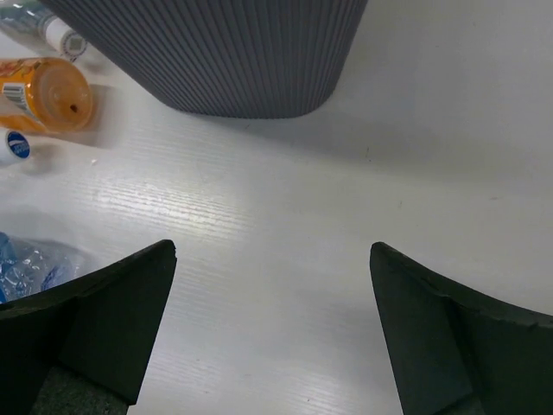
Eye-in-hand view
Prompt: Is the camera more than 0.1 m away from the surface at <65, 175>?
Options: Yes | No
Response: Yes

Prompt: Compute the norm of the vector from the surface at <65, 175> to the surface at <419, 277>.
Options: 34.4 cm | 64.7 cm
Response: 34.4 cm

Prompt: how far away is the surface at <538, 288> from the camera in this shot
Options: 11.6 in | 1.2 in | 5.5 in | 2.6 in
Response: 11.6 in

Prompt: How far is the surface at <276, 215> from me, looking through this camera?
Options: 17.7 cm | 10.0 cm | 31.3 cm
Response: 31.3 cm

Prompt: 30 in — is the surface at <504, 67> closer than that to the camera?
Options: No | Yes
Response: Yes

